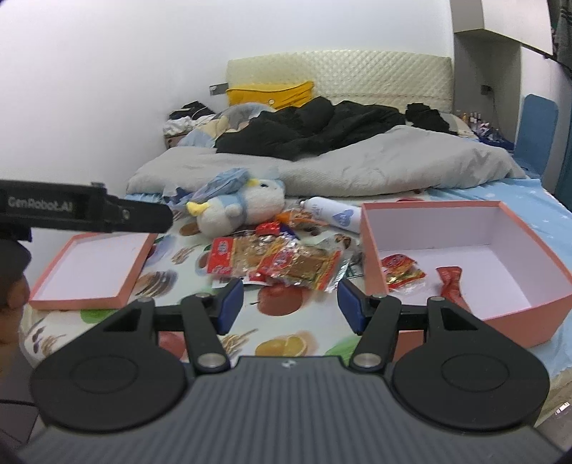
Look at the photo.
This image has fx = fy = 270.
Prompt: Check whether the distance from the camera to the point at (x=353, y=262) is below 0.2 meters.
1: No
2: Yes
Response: 1

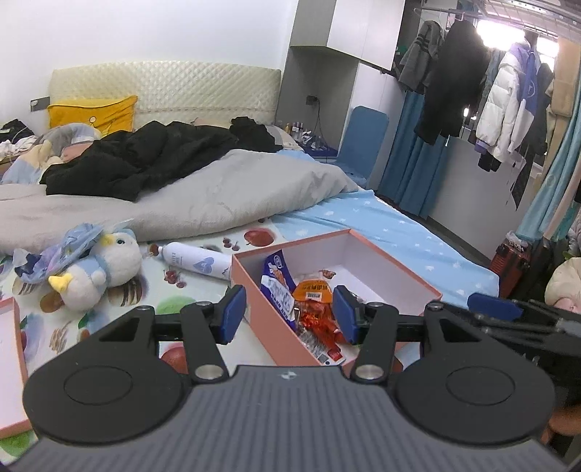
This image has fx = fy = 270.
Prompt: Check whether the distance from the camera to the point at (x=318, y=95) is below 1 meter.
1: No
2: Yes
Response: 1

